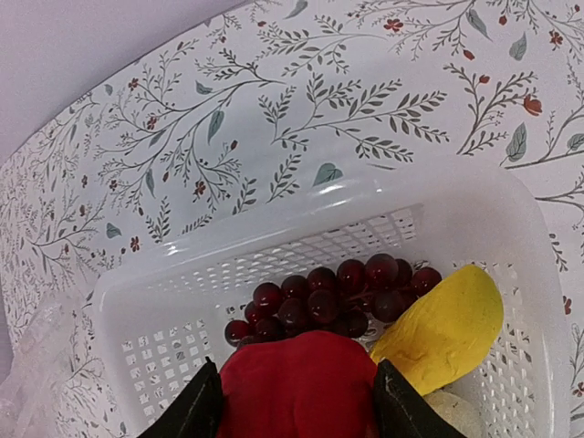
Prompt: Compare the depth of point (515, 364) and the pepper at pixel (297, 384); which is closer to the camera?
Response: the pepper at pixel (297, 384)

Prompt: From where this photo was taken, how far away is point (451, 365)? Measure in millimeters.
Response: 117 millimeters

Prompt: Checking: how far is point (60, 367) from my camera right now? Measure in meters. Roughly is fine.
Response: 0.39 meters

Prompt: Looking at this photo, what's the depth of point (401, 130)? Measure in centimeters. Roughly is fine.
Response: 21 centimeters

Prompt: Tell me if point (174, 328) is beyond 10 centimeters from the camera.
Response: yes

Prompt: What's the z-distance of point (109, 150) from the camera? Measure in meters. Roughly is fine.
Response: 0.33 meters

